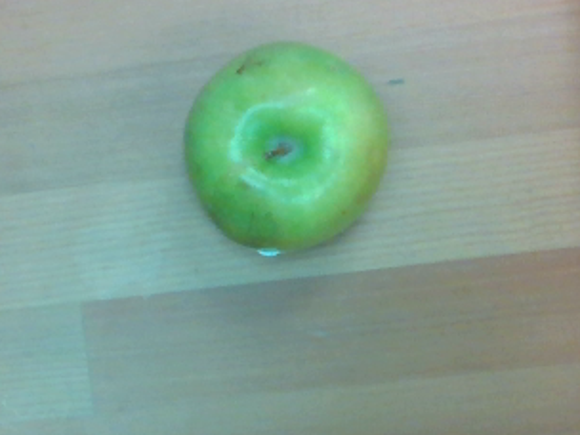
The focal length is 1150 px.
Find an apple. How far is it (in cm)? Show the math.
Position in the image: (289, 134)
Endpoints: (213, 218), (357, 74)
Size in the image = sqrt((357 - 213)^2 + (218 - 74)^2) = 204 px
True size: about 6.5 cm
Distance from the camera = focal length * true size / size in the image = 1150 * 6.5 / 204 = 36.6 cm
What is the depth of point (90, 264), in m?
0.41
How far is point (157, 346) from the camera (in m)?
0.41
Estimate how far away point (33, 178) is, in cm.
40.9
